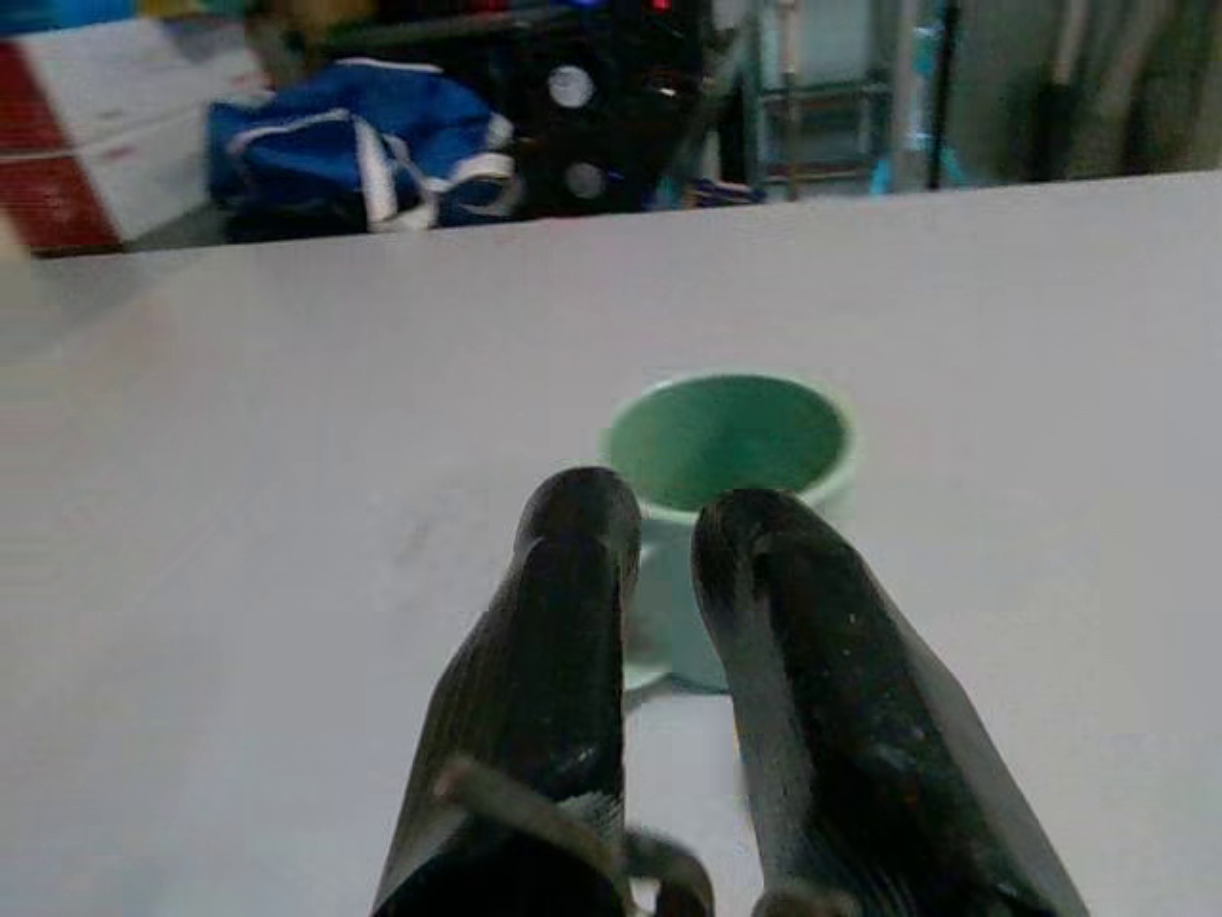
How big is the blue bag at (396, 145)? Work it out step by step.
True span ≈ 32.5 cm
Endpoints: (209, 145), (503, 145)
Span in pixels = 503 - 209 = 294 px
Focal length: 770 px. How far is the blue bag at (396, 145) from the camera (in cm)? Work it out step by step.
Distance from the camera = focal length · true span / span in pixels = 770 · 32.5 / 294 = 85.1 cm
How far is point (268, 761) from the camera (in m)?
0.251
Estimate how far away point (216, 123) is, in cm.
83.3
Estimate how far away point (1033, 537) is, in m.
0.276
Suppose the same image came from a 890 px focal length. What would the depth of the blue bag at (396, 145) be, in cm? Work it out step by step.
Distance from the camera = focal length · true span / span in pixels = 890 · 32.5 / 294 = 98.4 cm
